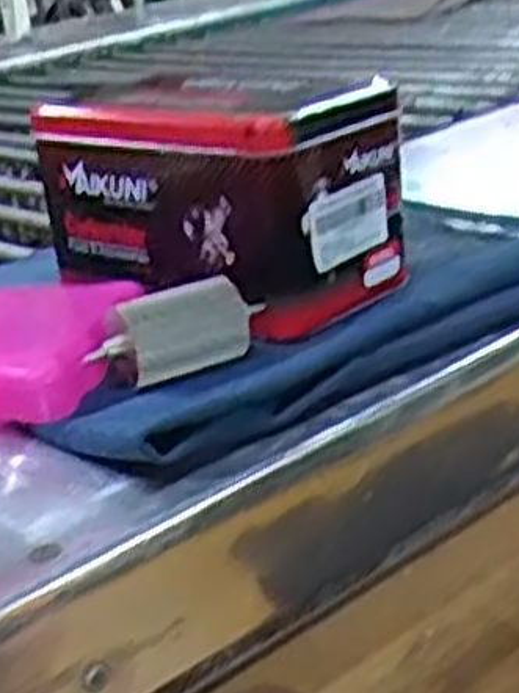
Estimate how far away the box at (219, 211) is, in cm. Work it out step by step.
Opposite edges: (45, 206), (400, 206)
Real span ~ 16.6 cm
Span in pixels = 400 - 45 = 355 px
Focal length ~ 1170 px
Depth = focal length * real span / span in pixels = 1170 * 16.6 / 355 = 54.7 cm
